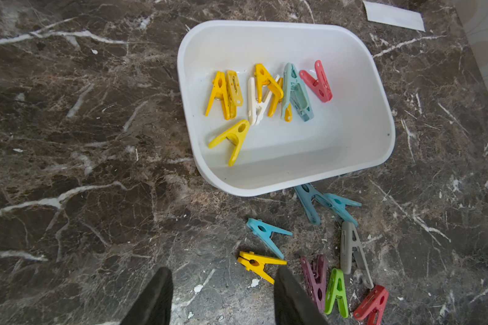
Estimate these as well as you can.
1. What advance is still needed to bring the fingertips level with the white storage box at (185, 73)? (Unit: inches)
roughly 5.7 inches
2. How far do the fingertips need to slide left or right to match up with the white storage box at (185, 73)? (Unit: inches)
left: 1.3 inches
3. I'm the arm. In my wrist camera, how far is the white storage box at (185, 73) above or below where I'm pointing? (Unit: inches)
up: 2.8 inches
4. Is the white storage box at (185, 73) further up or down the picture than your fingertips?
up
